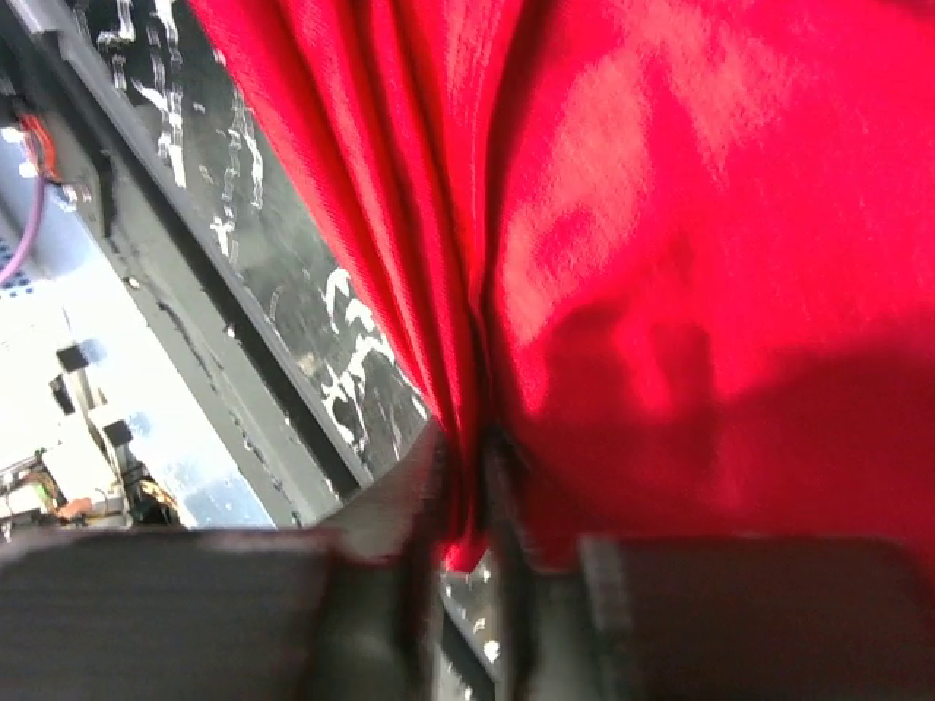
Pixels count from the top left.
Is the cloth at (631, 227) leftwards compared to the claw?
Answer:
no
